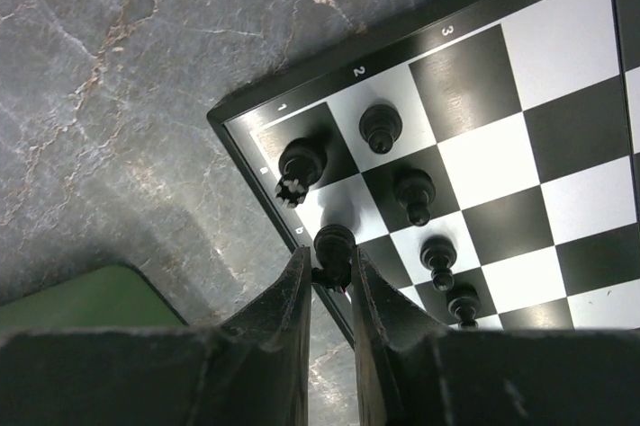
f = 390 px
<question>Should a planner that only sees the right half of the picture be able to grasp the board seen at (553, 91)?
Options: no | yes</question>
<answer>yes</answer>
<question>Does dragging the board seen at (553, 91) leftward take it away from the middle of the image?
Options: no | yes</question>
<answer>no</answer>
